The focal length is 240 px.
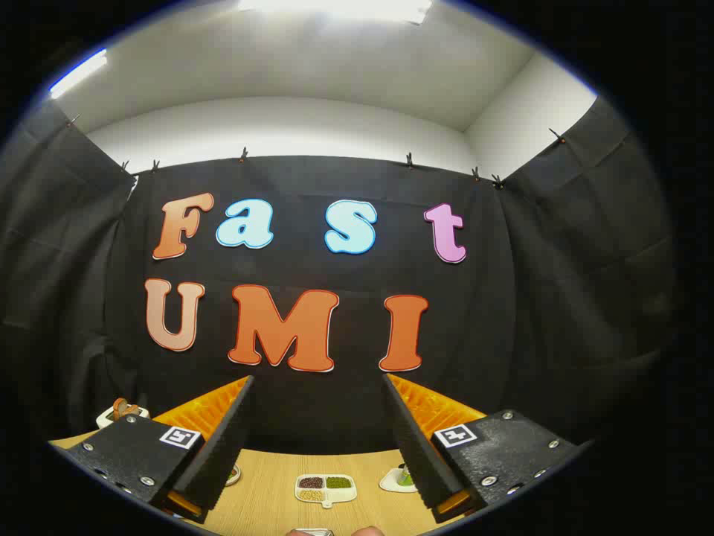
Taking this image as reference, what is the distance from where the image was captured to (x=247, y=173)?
857mm

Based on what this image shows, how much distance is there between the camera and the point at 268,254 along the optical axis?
2.554 ft

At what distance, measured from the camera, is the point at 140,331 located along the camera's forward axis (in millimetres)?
637

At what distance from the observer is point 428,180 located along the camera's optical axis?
0.963 m

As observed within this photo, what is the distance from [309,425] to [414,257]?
29.90 inches

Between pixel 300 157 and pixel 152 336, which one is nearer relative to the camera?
pixel 152 336

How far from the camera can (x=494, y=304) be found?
84.4cm

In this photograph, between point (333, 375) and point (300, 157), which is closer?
point (333, 375)

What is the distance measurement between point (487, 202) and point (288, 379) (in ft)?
3.805

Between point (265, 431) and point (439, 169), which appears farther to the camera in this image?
point (439, 169)

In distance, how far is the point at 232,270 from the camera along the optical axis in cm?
74.9

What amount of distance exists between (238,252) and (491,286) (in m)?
0.955

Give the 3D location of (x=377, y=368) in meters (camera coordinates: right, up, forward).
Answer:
(0.076, -0.370, 0.731)

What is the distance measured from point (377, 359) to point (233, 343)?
0.476 meters

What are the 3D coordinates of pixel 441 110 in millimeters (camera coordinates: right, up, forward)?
(661, 1286, 1319)

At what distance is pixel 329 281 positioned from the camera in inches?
30.81

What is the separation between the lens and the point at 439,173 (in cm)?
98.5

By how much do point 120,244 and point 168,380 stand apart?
2.343 ft

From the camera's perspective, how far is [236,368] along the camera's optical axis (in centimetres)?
66.6

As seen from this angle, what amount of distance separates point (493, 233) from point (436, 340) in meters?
0.572

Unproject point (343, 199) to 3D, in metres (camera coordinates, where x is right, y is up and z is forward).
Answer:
(-0.045, 0.289, 0.871)
